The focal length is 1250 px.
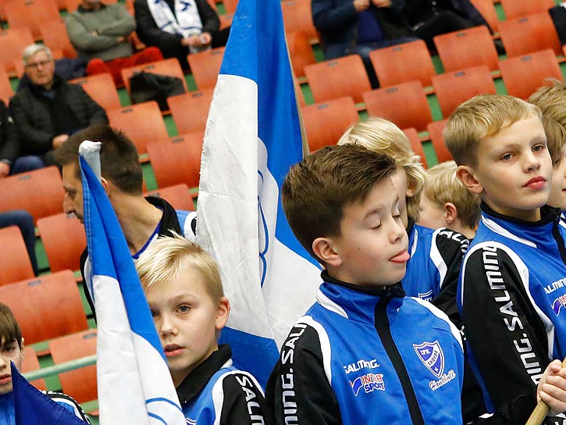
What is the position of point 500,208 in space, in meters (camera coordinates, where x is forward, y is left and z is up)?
(3.10, -0.54, 0.01)

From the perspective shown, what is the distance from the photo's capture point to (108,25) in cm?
1096

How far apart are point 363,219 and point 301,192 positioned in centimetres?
17

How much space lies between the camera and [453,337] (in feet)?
9.01

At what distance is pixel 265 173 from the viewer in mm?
3633

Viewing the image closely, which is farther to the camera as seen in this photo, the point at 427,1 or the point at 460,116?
the point at 427,1

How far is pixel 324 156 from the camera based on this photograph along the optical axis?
277cm

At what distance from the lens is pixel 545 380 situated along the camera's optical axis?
262 centimetres

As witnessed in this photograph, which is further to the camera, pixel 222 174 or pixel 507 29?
pixel 507 29

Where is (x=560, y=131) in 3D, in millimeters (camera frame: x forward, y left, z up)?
(3389, -756, 220)

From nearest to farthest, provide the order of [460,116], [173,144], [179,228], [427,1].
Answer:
[460,116] → [179,228] → [173,144] → [427,1]

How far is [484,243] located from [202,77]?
297 inches

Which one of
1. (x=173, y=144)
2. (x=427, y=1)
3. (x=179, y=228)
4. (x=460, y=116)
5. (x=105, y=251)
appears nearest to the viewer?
(x=105, y=251)

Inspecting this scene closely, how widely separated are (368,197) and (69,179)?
1475 mm

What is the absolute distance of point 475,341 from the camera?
2.94 m

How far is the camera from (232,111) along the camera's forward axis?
141 inches

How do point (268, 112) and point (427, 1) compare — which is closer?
point (268, 112)

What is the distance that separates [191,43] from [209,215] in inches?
289

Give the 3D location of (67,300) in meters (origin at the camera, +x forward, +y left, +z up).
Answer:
(7.54, 1.28, -0.53)

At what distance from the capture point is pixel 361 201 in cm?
267

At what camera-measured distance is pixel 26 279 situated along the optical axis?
7.97 meters

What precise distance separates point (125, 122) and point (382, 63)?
2134 millimetres

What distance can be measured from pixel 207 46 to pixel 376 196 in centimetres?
829
